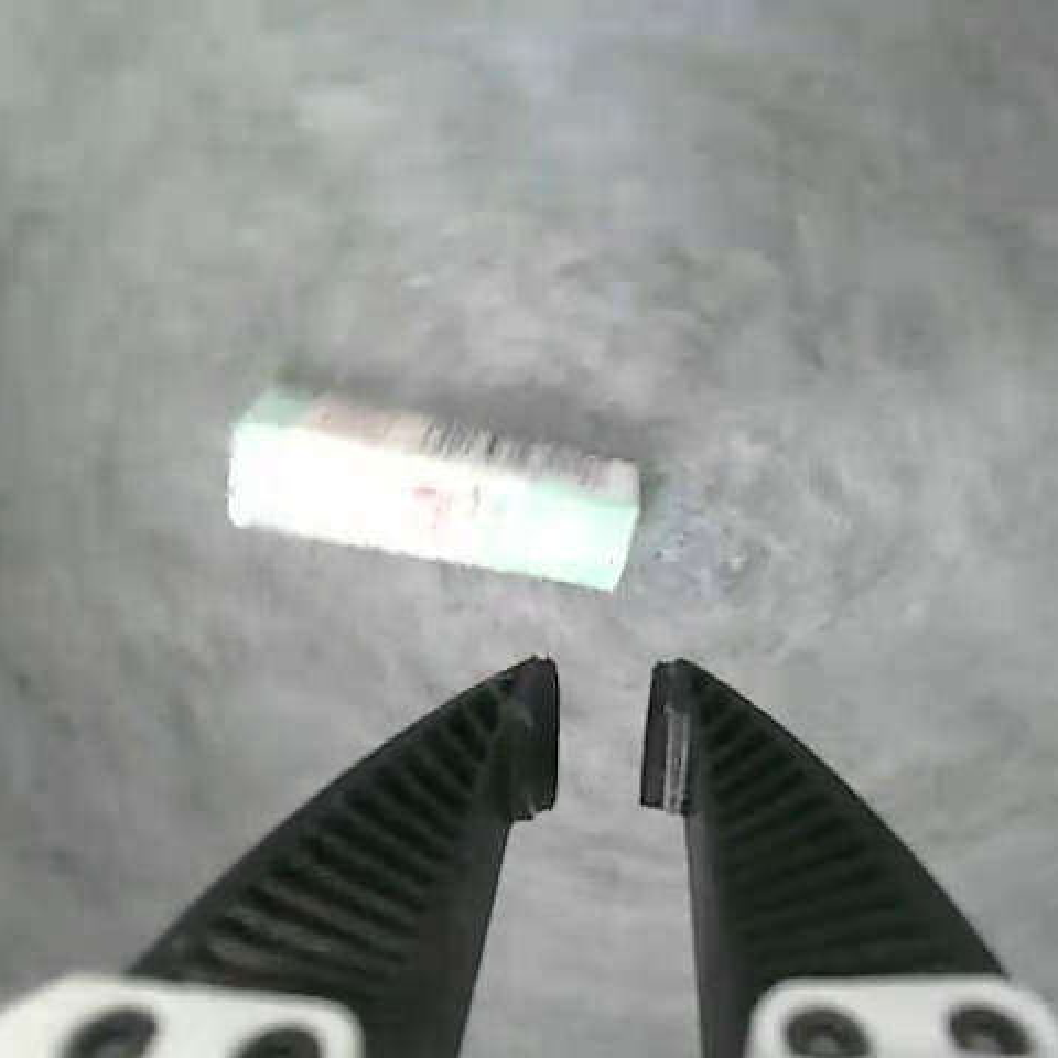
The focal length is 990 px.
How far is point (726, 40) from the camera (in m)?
0.129
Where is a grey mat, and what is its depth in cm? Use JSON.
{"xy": [968, 331], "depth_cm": 14.8}
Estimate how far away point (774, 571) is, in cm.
16.7
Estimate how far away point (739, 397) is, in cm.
15.3
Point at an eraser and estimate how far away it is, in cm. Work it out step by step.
Position in the image: (430, 490)
Opposite edges: (227, 449), (637, 523)
Apparent size = sqrt((637 - 227)**2 + (523 - 449)**2) = 417 px
Actual size ~ 5.9 cm
Depth = focal length * actual size / apparent size = 990 * 5.9 / 417 = 14.0 cm
